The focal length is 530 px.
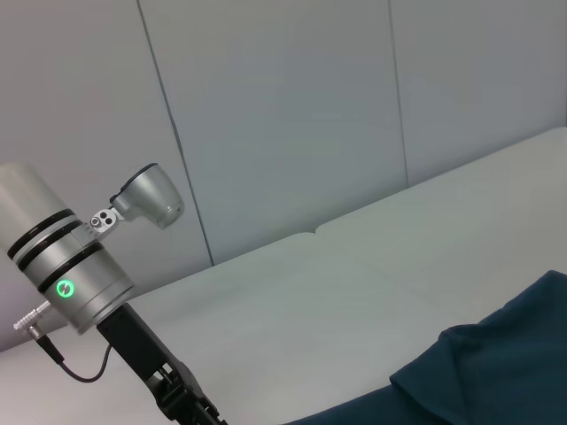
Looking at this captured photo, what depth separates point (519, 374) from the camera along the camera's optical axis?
1.604 ft

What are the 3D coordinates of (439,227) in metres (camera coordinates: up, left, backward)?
(-0.019, -0.221, -0.788)

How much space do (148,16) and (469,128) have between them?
58.4 cm

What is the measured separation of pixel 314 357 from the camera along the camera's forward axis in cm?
57.3

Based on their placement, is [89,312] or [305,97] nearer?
[89,312]

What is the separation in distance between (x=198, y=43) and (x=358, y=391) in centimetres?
48.1

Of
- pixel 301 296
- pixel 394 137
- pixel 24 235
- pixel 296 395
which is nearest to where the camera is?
pixel 24 235

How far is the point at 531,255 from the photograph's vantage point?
0.672 metres

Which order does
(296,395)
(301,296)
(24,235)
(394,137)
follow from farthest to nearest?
(394,137) → (301,296) → (296,395) → (24,235)

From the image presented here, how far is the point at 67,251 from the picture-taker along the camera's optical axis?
0.399m

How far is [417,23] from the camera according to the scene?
2.777 ft

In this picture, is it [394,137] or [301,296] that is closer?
[301,296]

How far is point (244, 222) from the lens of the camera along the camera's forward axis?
832 millimetres

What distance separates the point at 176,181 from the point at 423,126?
0.434 metres

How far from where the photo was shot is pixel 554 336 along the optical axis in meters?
0.522

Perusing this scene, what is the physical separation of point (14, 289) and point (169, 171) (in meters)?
0.256

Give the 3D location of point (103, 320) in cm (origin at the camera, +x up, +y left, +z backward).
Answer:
(-8.0, 13.9, -40.4)

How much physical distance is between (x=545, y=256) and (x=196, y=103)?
1.614 feet

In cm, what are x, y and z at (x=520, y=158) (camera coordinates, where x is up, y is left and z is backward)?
(9.9, -41.0, -96.0)

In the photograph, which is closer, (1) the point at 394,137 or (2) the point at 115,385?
(2) the point at 115,385

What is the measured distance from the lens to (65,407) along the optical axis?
22.90 inches

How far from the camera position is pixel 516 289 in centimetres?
61.4

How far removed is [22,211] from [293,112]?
0.482 meters
